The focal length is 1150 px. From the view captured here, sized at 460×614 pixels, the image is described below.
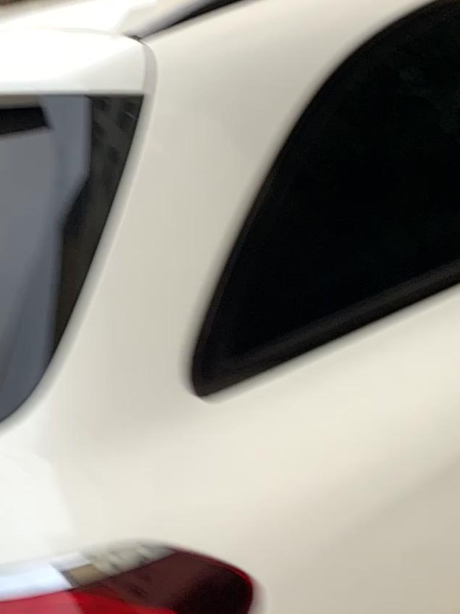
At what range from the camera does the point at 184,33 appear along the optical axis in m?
1.34

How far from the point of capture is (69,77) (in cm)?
125

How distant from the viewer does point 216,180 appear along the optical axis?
1.26 metres

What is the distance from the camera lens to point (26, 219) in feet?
3.91

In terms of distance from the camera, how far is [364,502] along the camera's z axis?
1.16m

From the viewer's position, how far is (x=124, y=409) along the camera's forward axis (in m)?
1.11

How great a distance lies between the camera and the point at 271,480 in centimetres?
113

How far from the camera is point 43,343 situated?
112cm
